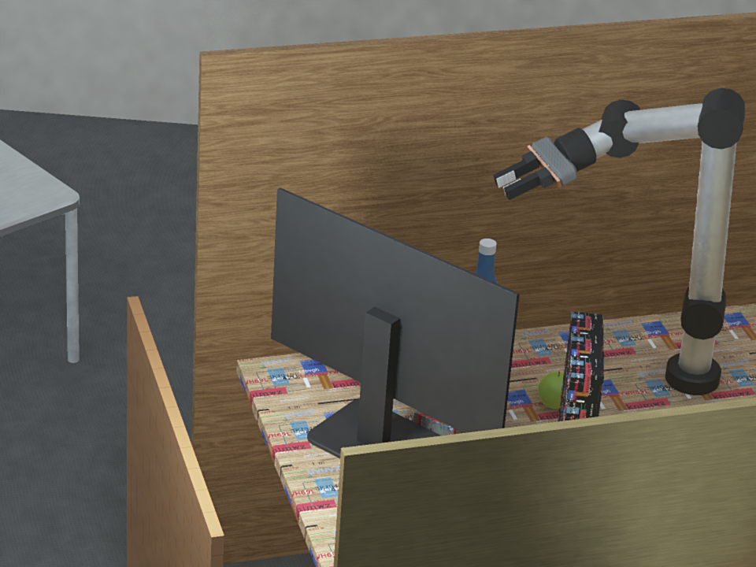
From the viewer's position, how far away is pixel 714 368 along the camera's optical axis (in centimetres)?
414.7

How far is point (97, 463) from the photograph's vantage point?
5.074m

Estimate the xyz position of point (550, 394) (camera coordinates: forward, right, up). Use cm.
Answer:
(402.5, 31.5, -20.3)

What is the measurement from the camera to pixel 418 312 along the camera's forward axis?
3742 millimetres

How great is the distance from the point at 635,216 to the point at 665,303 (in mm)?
247

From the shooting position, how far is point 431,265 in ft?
12.076

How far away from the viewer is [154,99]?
21.200 feet

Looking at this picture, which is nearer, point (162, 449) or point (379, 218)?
point (162, 449)

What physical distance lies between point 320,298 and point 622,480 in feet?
2.147

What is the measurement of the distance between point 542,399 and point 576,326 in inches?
12.76

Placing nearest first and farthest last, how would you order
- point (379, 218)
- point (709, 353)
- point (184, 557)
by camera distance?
point (184, 557) < point (709, 353) < point (379, 218)

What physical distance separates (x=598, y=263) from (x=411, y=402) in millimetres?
938

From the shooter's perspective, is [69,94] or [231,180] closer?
[231,180]

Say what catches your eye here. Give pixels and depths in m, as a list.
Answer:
- monitor (389, 327): 3.761 m

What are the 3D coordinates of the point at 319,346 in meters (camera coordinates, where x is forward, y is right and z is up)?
(3.928, -0.104, -0.111)

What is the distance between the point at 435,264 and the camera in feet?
12.052

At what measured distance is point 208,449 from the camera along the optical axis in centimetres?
461.8

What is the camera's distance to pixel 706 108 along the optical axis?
12.634ft
